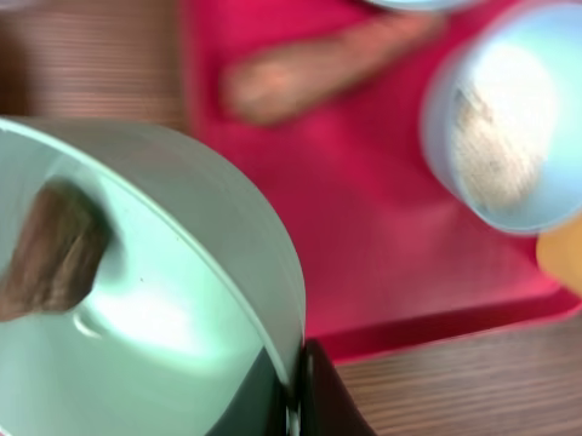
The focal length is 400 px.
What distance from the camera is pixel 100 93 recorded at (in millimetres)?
195

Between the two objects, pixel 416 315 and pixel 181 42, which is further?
pixel 416 315

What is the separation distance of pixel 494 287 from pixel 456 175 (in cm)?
11.5

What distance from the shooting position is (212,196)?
0.287ft

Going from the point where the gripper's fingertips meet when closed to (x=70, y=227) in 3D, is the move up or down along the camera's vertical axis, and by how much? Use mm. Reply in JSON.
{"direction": "up", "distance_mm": 31}

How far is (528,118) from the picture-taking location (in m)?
0.237

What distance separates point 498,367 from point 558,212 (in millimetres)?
151

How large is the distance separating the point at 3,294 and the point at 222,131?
0.412 feet

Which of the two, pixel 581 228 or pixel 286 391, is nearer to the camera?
pixel 286 391

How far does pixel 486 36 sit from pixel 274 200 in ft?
0.525

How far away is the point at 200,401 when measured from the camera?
12.8cm

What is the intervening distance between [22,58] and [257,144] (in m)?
0.117

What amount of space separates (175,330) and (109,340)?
2.6 centimetres

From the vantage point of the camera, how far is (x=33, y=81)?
0.612 ft

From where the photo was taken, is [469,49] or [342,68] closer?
[342,68]

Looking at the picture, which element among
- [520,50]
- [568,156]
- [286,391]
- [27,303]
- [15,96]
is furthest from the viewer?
[568,156]

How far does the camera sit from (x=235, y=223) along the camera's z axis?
0.087 metres

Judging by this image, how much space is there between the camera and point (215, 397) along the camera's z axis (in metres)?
0.127

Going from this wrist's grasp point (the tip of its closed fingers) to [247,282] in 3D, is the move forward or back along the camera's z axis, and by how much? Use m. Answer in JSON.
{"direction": "back", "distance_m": 0.019}

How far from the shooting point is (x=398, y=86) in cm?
22.8

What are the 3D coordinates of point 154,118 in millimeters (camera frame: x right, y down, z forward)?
(-70, -52, 204)

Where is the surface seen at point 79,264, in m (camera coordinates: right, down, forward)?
(-0.069, 0.015, 0.128)

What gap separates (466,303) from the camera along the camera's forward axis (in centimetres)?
28.3

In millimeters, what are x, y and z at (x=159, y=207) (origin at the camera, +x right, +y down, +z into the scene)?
(-23, -2, 70)

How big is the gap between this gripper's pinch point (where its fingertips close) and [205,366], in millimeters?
51

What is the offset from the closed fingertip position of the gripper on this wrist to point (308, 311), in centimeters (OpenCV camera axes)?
(1.1, 2.6, 15.8)

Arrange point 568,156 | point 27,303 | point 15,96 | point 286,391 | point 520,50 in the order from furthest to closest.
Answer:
point 568,156 → point 520,50 → point 15,96 → point 27,303 → point 286,391
